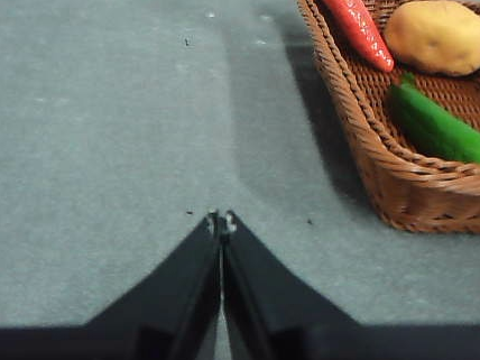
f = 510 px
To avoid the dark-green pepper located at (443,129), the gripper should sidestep left.
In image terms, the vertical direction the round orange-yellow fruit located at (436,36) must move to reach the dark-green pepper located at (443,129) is down.
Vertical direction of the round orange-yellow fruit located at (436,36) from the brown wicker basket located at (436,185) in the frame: up
